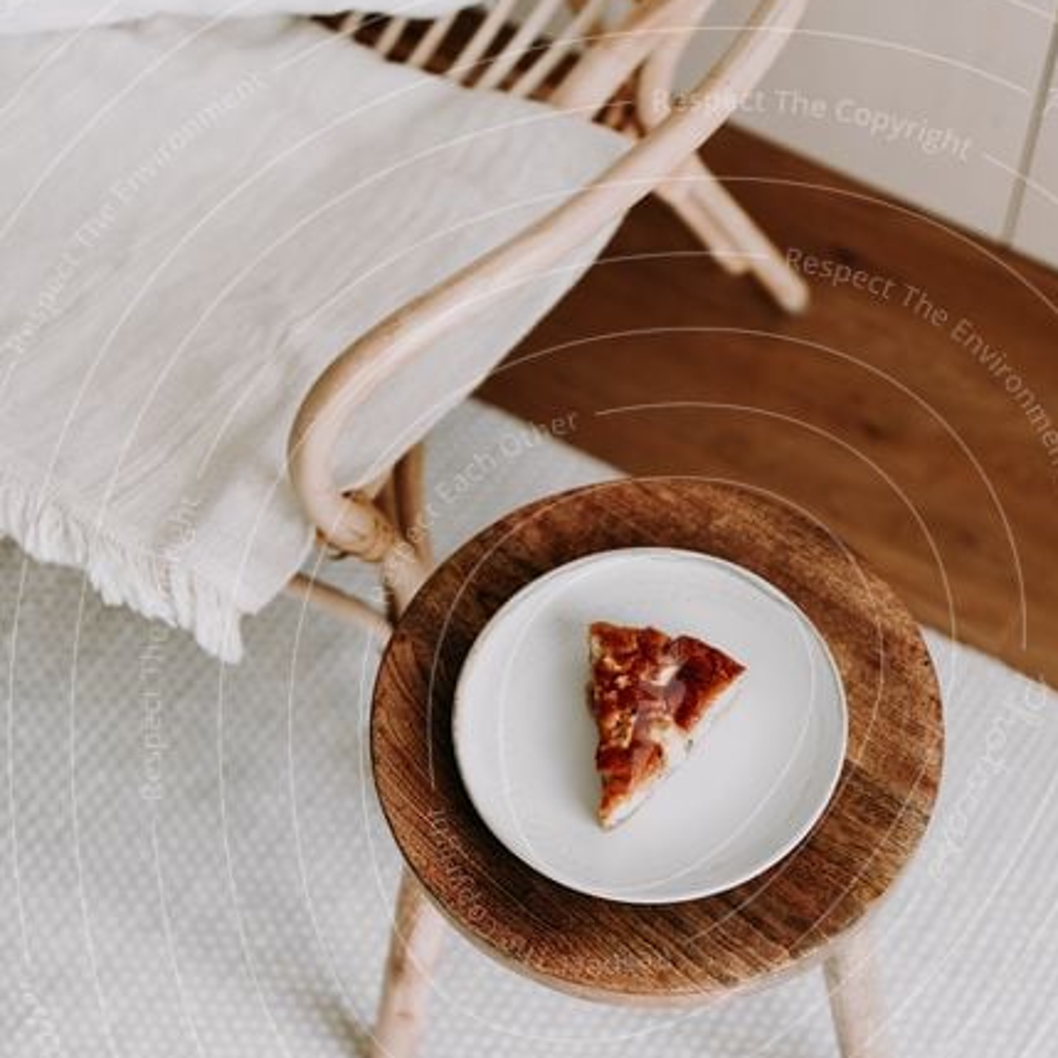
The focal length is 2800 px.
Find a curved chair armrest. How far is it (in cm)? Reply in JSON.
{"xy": [548, 235], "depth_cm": 149.8}
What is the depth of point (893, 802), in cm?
149.4
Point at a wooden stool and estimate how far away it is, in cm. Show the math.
Location: (681, 930)
Opposite edges: (371, 723), (918, 837)
Apparent size = √((918 - 371)² + (837 - 723)²) = 559 px
Real size ≈ 30.2 cm
Distance from the camera = focal length · real size / apparent size = 2800 · 30.2 / 559 = 151.3 cm
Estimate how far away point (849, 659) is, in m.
1.538
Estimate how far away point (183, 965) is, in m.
1.794
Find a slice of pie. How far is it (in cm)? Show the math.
Location: (649, 706)
Opposite edges: (607, 827), (676, 637)
Apparent size = √((676 - 607)² + (827 - 637)²) = 202 px
Real size ≈ 10.9 cm
Distance from the camera = focal length · real size / apparent size = 2800 · 10.9 / 202 = 151.1 cm
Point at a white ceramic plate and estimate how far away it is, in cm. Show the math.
Location: (718, 770)
Opposite edges: (452, 721), (842, 736)
Apparent size = √((842 - 452)² + (736 - 721)²) = 390 px
Real size ≈ 21.2 cm
Distance from the camera = focal length · real size / apparent size = 2800 · 21.2 / 390 = 152.2 cm
